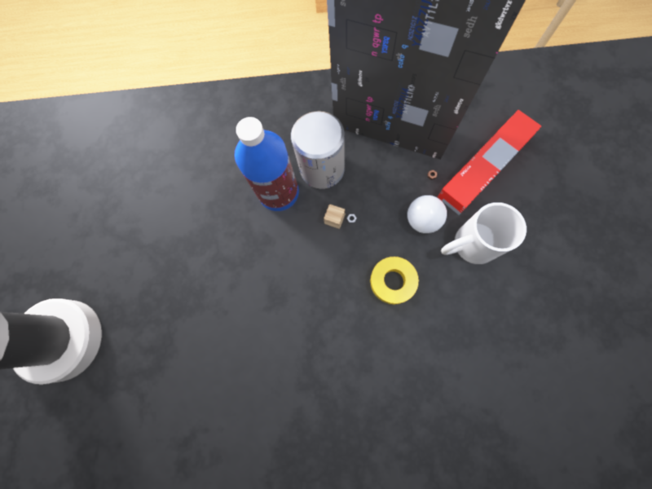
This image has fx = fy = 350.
The 3D distance between the bottle at (x=266, y=165) and the spot at (x=463, y=178) comes to 30.0 cm.
The camera is separated from the bottle at (x=266, y=165) by 44.5 cm.
Measured from the camera, the ball at (x=427, y=214) is 50.7 cm away.
In camera coordinates, the mug at (x=492, y=230) has a depth of 54.6 cm.
The spot at (x=500, y=363) appears at a camera distance of 50.3 cm.
